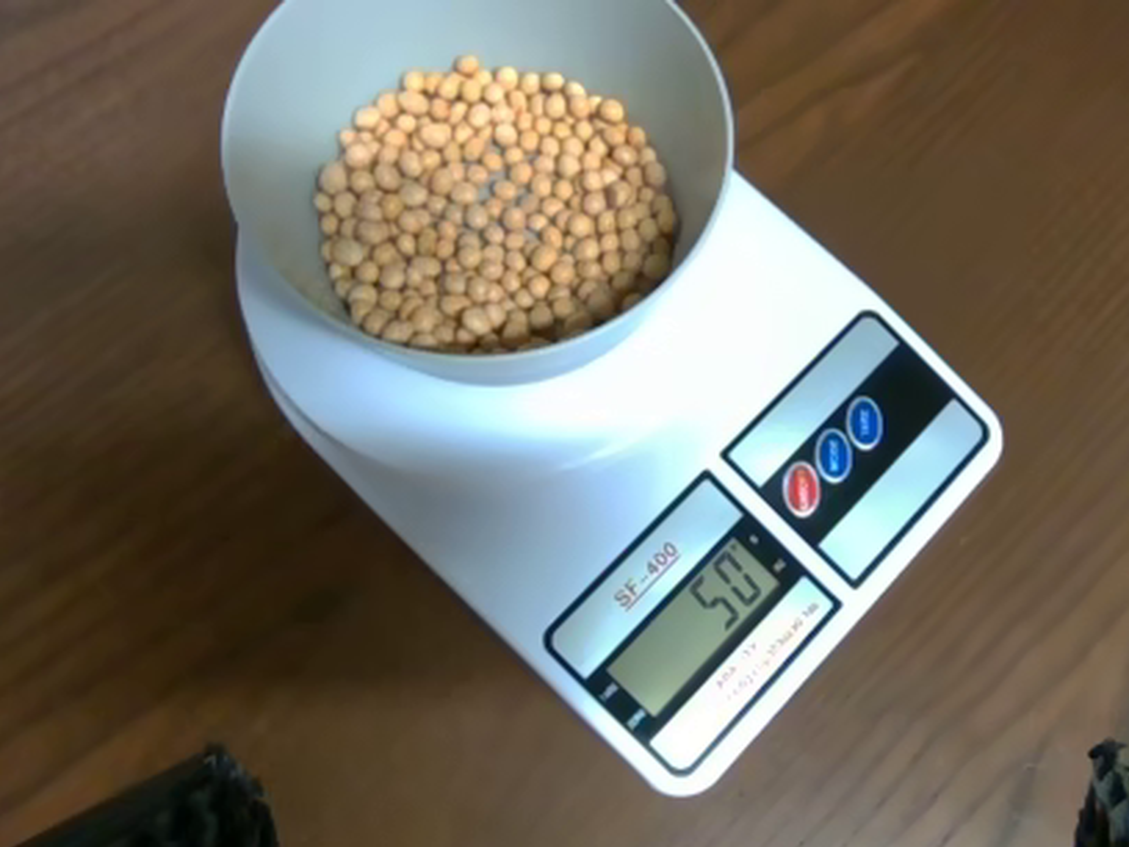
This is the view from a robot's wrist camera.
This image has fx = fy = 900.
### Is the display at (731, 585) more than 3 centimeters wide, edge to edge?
no

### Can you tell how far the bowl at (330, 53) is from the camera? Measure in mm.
228 millimeters

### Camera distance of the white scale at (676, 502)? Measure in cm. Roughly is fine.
26 centimeters

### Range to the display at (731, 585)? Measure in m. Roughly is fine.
0.26 meters

